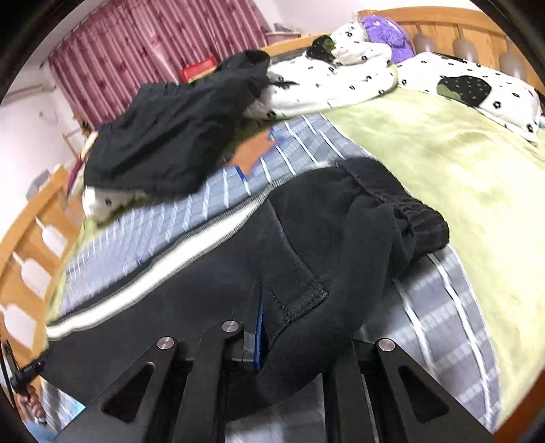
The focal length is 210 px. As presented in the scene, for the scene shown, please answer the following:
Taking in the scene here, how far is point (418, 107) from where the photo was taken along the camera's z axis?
1.241ft

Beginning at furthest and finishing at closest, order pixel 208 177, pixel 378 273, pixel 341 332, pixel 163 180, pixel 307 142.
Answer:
pixel 208 177, pixel 163 180, pixel 307 142, pixel 378 273, pixel 341 332

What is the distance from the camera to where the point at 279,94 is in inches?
20.02

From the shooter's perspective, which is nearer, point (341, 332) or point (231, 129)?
point (341, 332)

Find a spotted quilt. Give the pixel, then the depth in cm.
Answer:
(334,85), 52.7 cm

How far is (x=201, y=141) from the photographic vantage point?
39.3cm

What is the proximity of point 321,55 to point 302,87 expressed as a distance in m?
0.355

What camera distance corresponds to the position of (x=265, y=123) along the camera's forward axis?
22.18 inches

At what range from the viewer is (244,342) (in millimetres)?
74

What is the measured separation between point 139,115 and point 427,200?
63.1 centimetres

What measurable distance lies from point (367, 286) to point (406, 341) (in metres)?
0.086

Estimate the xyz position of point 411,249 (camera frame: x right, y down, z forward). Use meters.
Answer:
(0.086, 0.011, 0.113)

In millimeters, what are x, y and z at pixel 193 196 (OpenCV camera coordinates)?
(-175, -77, 418)

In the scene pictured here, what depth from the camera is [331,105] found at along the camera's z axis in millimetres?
497

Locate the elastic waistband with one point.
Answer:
(402,201)

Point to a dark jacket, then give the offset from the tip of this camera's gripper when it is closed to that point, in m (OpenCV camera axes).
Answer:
(177, 136), offset (-0.217, -0.246, 0.261)

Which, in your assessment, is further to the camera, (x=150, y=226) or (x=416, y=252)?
(x=150, y=226)

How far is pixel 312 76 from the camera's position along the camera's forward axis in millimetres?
619

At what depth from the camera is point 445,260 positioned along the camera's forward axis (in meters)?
0.146

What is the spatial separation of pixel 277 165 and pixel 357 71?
1.938 ft

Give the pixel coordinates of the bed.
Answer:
[460,163]
